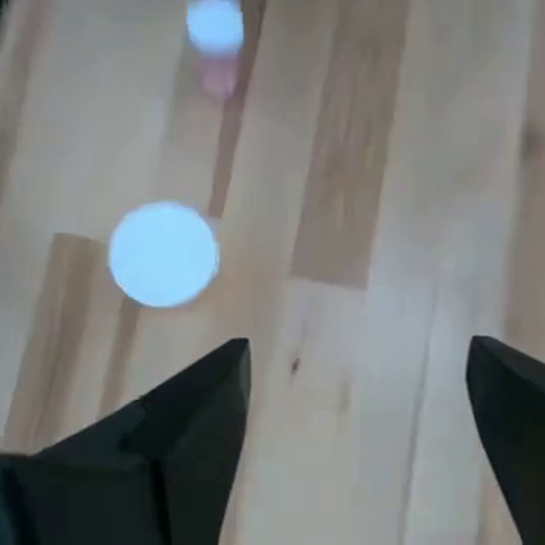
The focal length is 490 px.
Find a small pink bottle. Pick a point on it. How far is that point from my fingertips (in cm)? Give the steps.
Where the fingertips would meet: at (364, 359), depth ≈ 10.9 cm
Small pink bottle: at (215, 28), depth ≈ 23.2 cm
Ahead = object depth - fingertip depth = 23.2 - 10.9 = 12.3 cm
Right of the fingertips ≈ -5.9 cm
Down from the fingertips ≈ -13.7 cm
Distance = √(ahead² + right² + down²) = √(12.3² + (-5.9)² + (-13.7)²) = 19.3 cm
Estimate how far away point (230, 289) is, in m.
0.278
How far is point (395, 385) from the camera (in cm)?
28.6
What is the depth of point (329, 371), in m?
0.281
